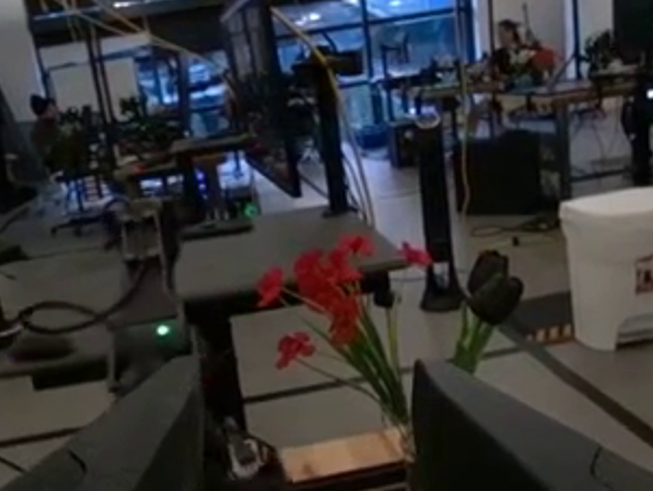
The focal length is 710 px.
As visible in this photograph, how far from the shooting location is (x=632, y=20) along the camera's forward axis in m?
4.804

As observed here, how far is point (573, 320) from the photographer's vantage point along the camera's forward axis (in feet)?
11.435

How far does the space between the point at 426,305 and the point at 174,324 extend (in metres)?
3.385

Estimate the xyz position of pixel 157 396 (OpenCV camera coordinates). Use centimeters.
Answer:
(-2.2, 1.9, 8.8)

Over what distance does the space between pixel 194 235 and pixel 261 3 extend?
0.687m

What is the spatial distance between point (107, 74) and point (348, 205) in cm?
445.1

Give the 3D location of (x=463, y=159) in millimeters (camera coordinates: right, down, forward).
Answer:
(1007, -641, 5449)

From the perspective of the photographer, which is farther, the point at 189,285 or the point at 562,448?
the point at 189,285

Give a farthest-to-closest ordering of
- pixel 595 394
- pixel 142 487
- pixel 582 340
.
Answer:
pixel 582 340, pixel 595 394, pixel 142 487

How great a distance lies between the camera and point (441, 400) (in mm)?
98

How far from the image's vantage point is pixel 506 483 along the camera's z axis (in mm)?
81

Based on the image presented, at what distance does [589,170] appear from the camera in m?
5.358

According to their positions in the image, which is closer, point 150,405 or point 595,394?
point 150,405

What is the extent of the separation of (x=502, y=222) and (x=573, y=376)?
2444 millimetres

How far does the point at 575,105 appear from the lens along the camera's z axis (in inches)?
209.93

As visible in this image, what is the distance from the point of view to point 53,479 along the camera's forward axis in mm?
63

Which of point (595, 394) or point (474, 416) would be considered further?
point (595, 394)

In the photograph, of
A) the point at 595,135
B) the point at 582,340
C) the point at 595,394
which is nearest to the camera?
the point at 595,394

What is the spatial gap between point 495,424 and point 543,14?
6.593m

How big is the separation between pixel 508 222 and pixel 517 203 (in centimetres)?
24.9

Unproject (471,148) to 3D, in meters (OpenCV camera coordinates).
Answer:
(1.064, -0.716, 5.414)

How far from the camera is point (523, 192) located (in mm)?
5372

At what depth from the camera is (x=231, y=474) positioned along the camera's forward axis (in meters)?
0.539
